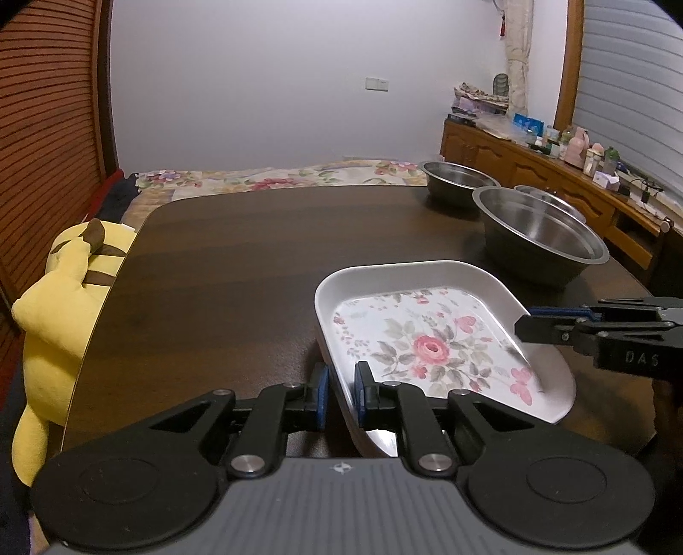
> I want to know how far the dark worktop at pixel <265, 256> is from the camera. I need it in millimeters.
295 mm
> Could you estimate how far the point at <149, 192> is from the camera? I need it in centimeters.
102.1 cm
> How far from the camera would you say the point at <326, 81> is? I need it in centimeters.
178.1 cm
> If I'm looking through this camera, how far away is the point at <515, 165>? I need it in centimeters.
155.3 cm
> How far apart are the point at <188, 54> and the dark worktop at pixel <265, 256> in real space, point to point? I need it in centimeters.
206.0 cm
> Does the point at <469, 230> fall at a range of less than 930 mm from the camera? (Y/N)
Y
